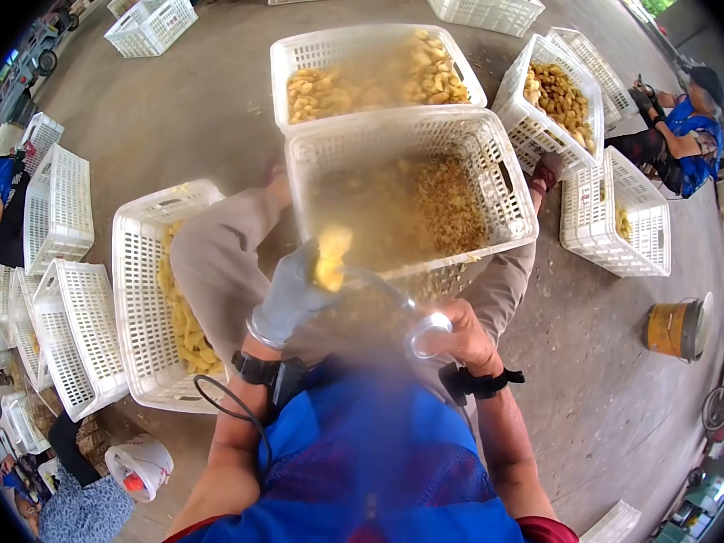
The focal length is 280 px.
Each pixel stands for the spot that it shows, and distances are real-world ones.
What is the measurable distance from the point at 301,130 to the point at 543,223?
863 millimetres

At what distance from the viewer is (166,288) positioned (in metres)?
0.717

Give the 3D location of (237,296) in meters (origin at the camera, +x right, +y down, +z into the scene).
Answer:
(-0.190, 0.037, 0.395)

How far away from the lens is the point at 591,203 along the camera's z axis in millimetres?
699

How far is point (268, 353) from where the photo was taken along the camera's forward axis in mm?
327

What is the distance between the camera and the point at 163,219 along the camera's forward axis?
2.072ft

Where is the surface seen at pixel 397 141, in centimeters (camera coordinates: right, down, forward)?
(9.0, -34.1, 67.2)

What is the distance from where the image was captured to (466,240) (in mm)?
783

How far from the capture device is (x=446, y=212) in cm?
78.9

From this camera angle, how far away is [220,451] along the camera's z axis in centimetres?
28.4

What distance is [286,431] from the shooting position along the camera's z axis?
10.65 inches

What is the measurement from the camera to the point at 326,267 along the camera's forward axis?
1.044 ft

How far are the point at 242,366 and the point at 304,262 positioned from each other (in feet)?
0.514

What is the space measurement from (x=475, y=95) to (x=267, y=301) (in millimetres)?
706

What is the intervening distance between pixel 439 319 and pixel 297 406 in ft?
0.635

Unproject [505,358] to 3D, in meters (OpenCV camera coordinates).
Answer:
(0.481, 0.289, 0.812)

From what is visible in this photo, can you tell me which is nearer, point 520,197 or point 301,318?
point 301,318

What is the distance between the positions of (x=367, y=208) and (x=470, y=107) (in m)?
0.399

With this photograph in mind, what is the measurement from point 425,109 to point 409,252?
0.392 metres
